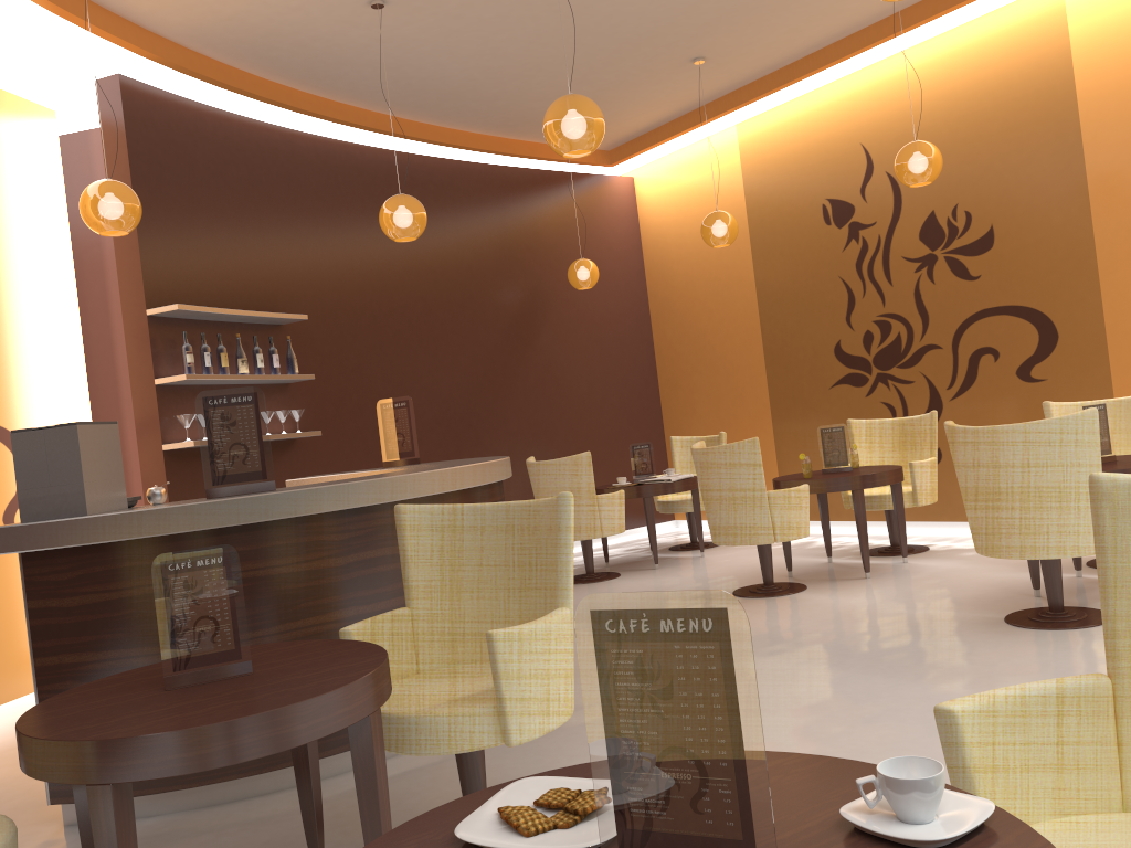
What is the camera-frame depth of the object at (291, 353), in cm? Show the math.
Edge pixels: (289, 335), (292, 374)
Real size parallel to the image plane ≈ 29.3 cm
Apparent size = √((292 − 289)² + (374 − 335)²) = 39 px
Focal length ≈ 980 px
Depth = focal length × real size / apparent size = 980 × 29.3 / 39 = 736.3 cm
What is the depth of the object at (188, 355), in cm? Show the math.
Edge pixels: (186, 332), (189, 374)
Real size parallel to the image plane ≈ 27.4 cm
Apparent size = √((189 − 186)² + (374 − 332)²) = 42 px
Depth = focal length × real size / apparent size = 980 × 27.4 / 42 = 639.3 cm
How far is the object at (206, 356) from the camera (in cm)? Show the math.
Edge pixels: (204, 333), (207, 374)
Real size parallel to the image plane ≈ 27.6 cm
Apparent size = √((207 − 204)² + (374 − 333)²) = 41 px
Depth = focal length × real size / apparent size = 980 × 27.6 / 41 = 659.7 cm
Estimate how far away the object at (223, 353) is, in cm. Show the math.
Edge pixels: (219, 333), (224, 374)
Real size parallel to the image plane ≈ 28.6 cm
Apparent size = √((224 − 219)² + (374 − 333)²) = 41 px
Depth = focal length × real size / apparent size = 980 × 28.6 / 41 = 683.6 cm
